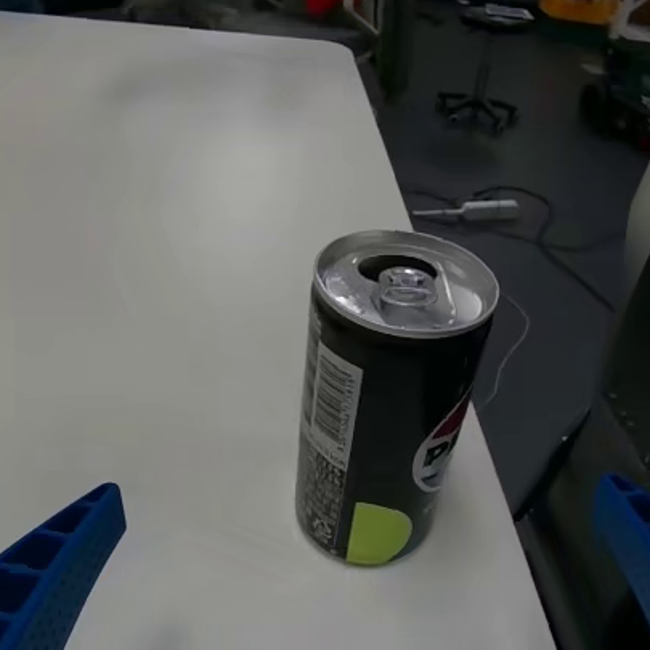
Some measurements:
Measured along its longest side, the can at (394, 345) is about 111 mm.
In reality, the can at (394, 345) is 49 mm wide.
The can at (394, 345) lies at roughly 160 mm from the camera.
